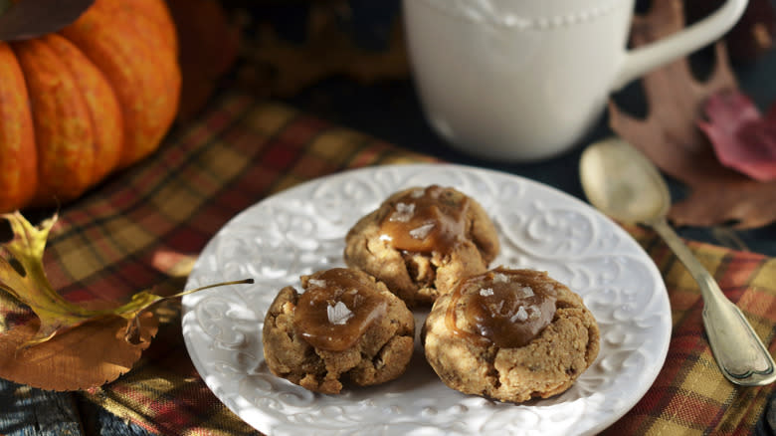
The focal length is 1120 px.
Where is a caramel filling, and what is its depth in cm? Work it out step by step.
Pixel: (502, 307)
Opposite edges: (446, 315), (556, 298)
Span in the image = sqrt((556 - 446)^2 + (315 - 298)^2) = 111 px
Actual span ≈ 3.3 cm
Depth = focal length * actual span / span in the image = 1120 * 3.3 / 111 = 33.3 cm
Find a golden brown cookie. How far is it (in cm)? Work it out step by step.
Pixel: (510, 336)
Opposite edges: (421, 336), (598, 336)
Span in the image = 598 - 421 = 177 px
Actual span ≈ 5.1 cm
Depth = focal length * actual span / span in the image = 1120 * 5.1 / 177 = 32.3 cm
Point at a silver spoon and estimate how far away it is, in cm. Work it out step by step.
Pixel: (649, 208)
Opposite edges: (597, 142), (766, 383)
Span in the image = sqrt((766 - 597)^2 + (383 - 142)^2) = 294 px
Actual span ≈ 11.1 cm
Depth = focal length * actual span / span in the image = 1120 * 11.1 / 294 = 42.3 cm
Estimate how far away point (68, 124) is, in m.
0.405
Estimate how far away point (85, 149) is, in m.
0.414
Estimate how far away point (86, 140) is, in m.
0.413
